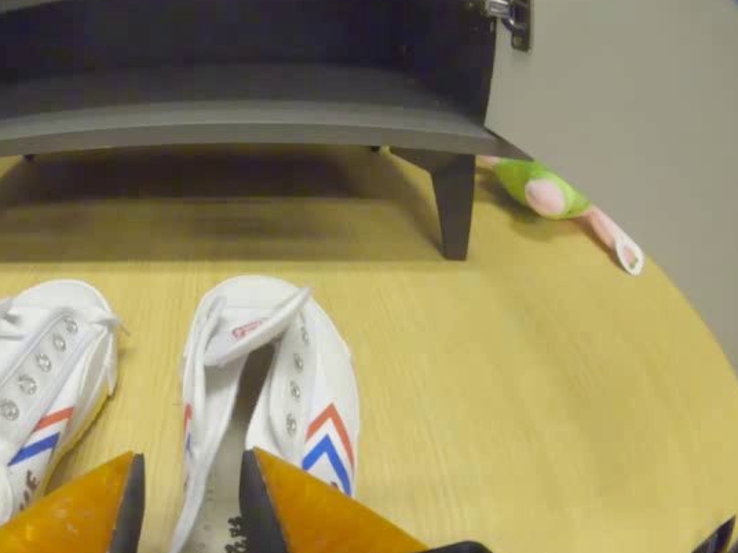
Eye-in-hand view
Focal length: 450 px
Operator: Is the grey shoe cabinet at x=187, y=117 less than 38 centimeters from the camera? Write 1 for yes and 0 for no.
Robot: 1
Operator: Is the wooden table at x=530, y=399 less than 70 centimeters from the camera? Write 1 for yes and 0 for no.
Robot: 1
Operator: Is the spot at x=306, y=278 less than 70 centimeters from the camera? Write 1 for yes and 0 for no.
Robot: 1
Operator: Is the spot at x=360, y=384 less than 13 centimeters from the camera? Write 1 for yes and 0 for no.
Robot: 0
Operator: Is the spot at x=291, y=505 less than 20 centimeters from the camera? Write 1 for yes and 0 for no.
Robot: 1
